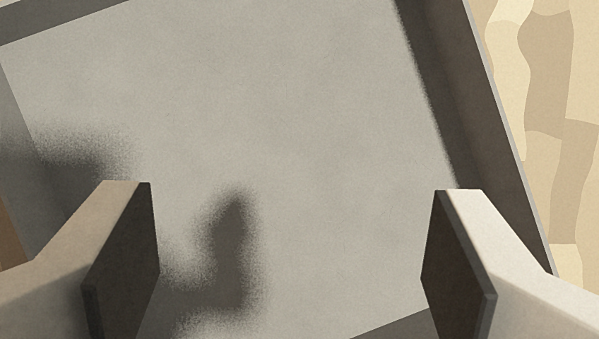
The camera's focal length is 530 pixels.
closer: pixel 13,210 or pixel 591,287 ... pixel 13,210
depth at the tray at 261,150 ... 23 centimetres
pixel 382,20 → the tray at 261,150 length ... 8 centimetres
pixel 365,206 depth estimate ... 24 centimetres
